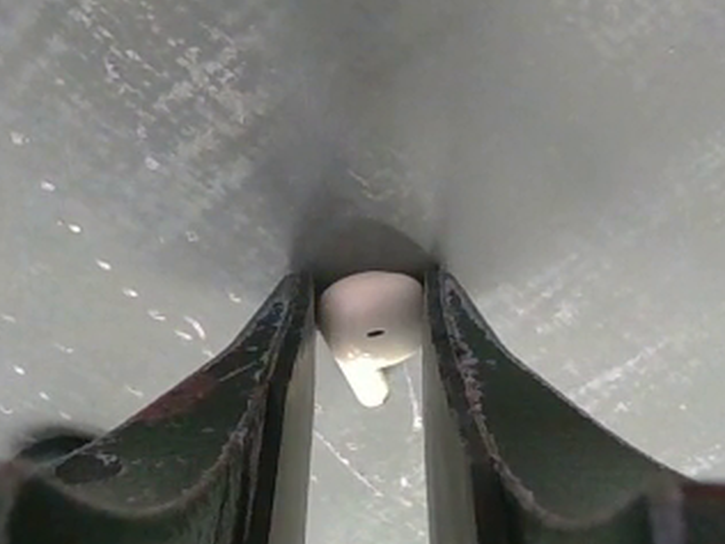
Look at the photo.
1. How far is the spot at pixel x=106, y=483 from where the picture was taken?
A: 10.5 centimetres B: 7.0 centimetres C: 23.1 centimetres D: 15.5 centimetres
B
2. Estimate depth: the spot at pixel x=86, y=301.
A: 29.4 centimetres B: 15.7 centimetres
B
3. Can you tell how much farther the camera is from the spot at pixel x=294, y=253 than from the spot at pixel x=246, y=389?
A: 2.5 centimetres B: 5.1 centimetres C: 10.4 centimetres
B
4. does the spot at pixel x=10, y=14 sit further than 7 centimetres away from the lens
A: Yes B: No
A
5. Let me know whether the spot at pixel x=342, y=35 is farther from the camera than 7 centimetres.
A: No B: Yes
B
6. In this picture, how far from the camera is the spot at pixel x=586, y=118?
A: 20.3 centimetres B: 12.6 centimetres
B
